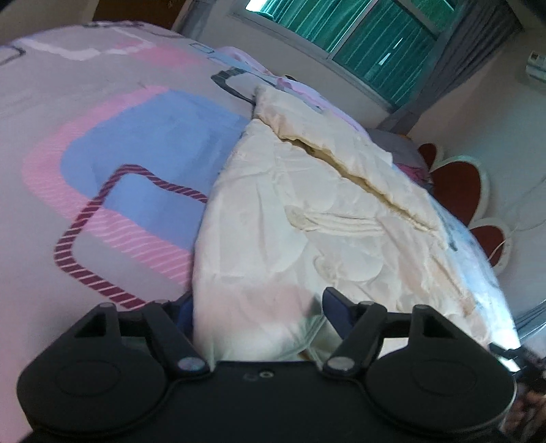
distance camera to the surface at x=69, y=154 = 13.8 cm.
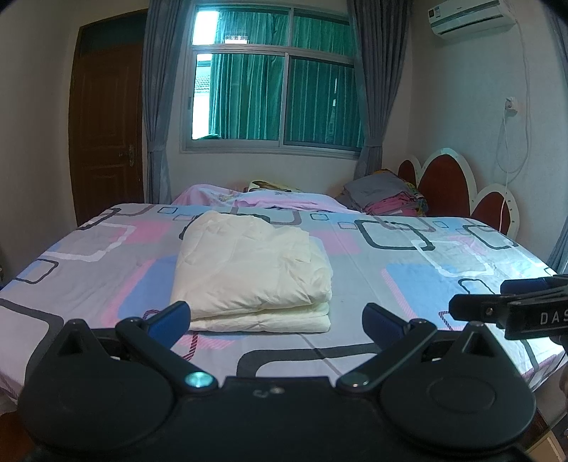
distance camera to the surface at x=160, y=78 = 159.8 cm.
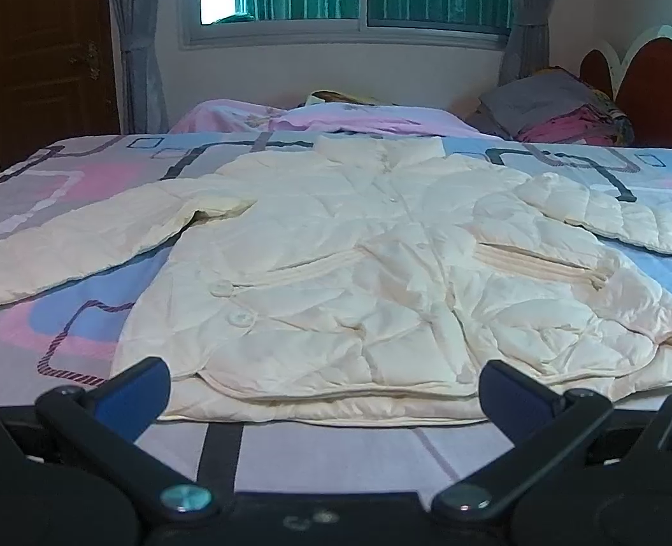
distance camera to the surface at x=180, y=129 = 140.3 cm.
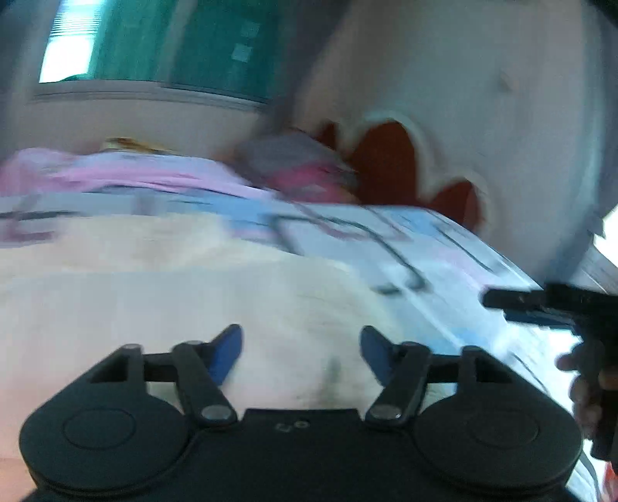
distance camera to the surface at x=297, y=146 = 151.8 cm.
